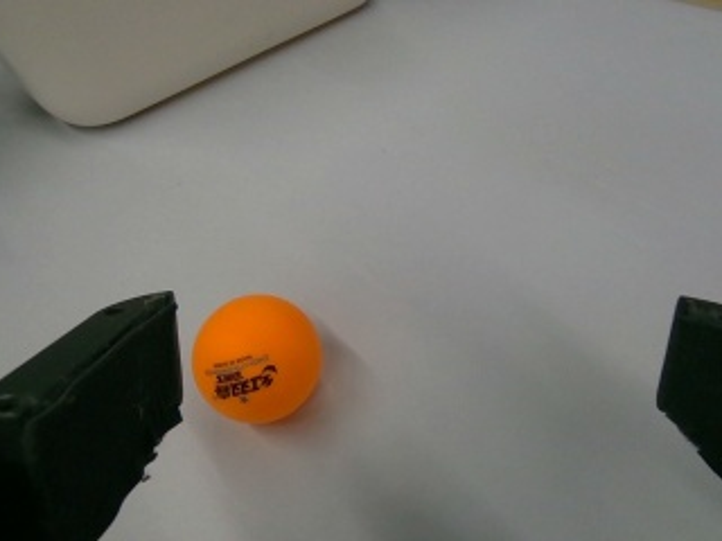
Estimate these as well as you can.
Question: Verify: width of the orange ball located at (x=256, y=364) > 0.047 m?
Answer: no

